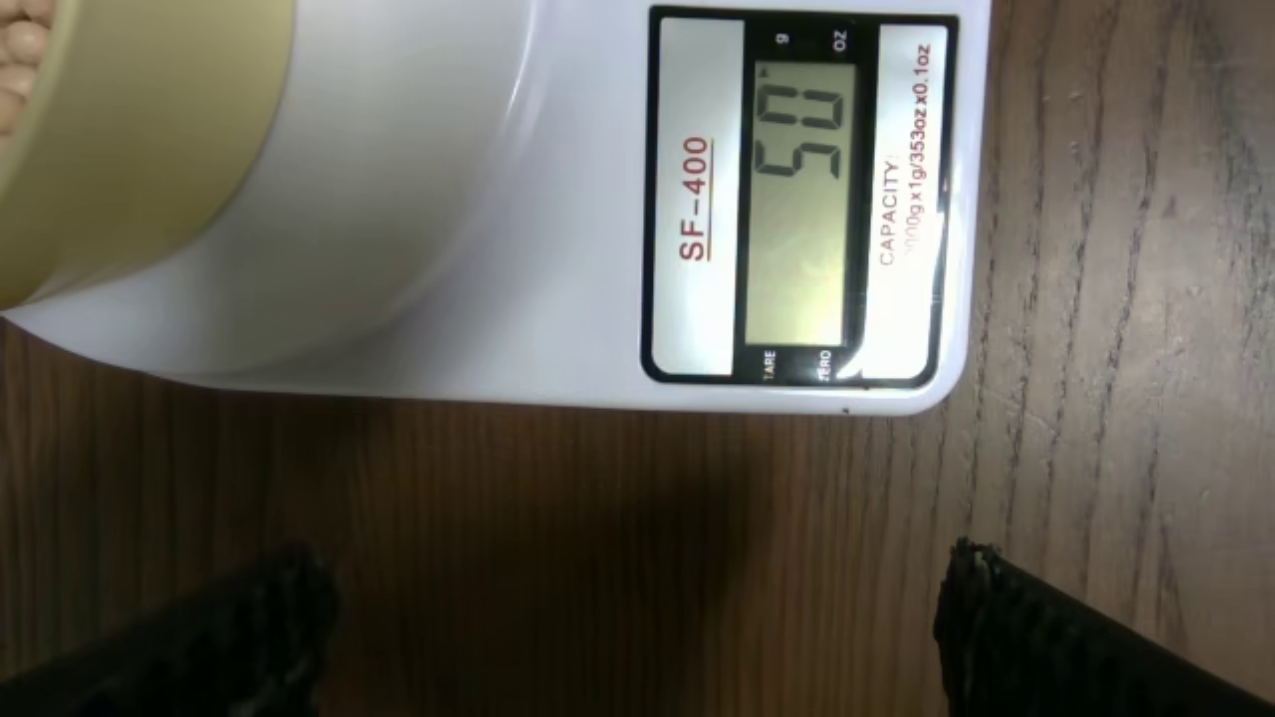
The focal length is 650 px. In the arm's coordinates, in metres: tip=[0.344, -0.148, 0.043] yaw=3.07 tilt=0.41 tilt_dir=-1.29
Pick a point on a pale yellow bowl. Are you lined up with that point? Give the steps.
Pale yellow bowl: at (140, 138)
Spot straight below the gripper: (672, 492)
Offset right in the picture ≈ -0.060 m
Offset up in the picture ≈ 0.062 m
Picture right, in the arm's axes = (cos(yaw), sin(yaw)) = (cos(3.07), sin(3.07)) = (-0.997, 0.072)
Picture up, in the arm's axes = (-sin(yaw), cos(yaw)) = (-0.072, -0.997)
Move = offset right × picture right + offset up × picture up = -0.060 × (-0.997, 0.072) + 0.062 × (-0.072, -0.997) = (0.055, -0.066) m
Target = tip + move = (0.344, -0.148) + (0.055, -0.066) = (0.399, -0.214) m
Length of the move = √(0.055² + (-0.066)²) = 0.086 m
Lined up (within 0.02 m)? 0.086 ≥ 0.02, so no
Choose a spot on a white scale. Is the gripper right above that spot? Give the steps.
White scale: at (618, 202)
Spot straight below the gripper: (672, 492)
Offset right in the picture ≈ -0.008 m
Offset up in the picture ≈ 0.062 m
Picture right, in the arm's axes = (cos(yaw), sin(yaw)) = (cos(3.07), sin(3.07)) = (-0.997, 0.072)
Picture up, in the arm's axes = (-sin(yaw), cos(yaw)) = (-0.072, -0.997)
Move = offset right × picture right + offset up × picture up = -0.008 × (-0.997, 0.072) + 0.062 × (-0.072, -0.997) = (0.004, -0.062) m
Target = tip + move = (0.344, -0.148) + (0.004, -0.062) = (0.348, -0.210) m
Length of the move = √(0.004² + (-0.062)²) = 0.062 m
Lined up (within 0.02 m)? 0.062 ≥ 0.02, so no
